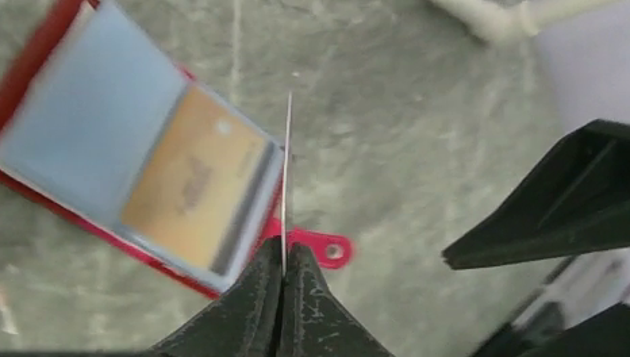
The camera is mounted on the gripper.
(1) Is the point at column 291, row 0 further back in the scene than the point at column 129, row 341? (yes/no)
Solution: yes
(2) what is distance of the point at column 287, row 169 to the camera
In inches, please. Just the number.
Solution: 14.4
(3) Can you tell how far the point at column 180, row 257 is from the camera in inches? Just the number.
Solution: 11.5
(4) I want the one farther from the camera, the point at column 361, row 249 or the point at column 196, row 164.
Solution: point at column 361, row 249
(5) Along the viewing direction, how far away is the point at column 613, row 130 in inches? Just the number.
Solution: 8.9
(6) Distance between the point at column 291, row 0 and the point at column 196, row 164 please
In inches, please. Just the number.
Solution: 5.9
